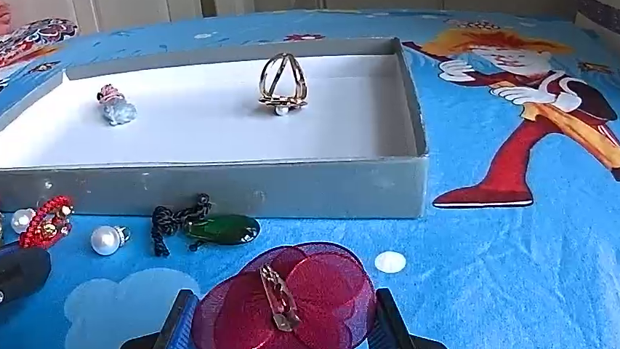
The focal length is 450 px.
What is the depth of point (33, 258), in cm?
16.9
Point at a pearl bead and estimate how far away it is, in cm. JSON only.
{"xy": [105, 239], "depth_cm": 19.4}
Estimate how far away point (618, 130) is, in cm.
24.1
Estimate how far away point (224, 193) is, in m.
0.20
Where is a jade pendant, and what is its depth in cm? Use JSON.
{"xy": [222, 229], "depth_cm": 19.5}
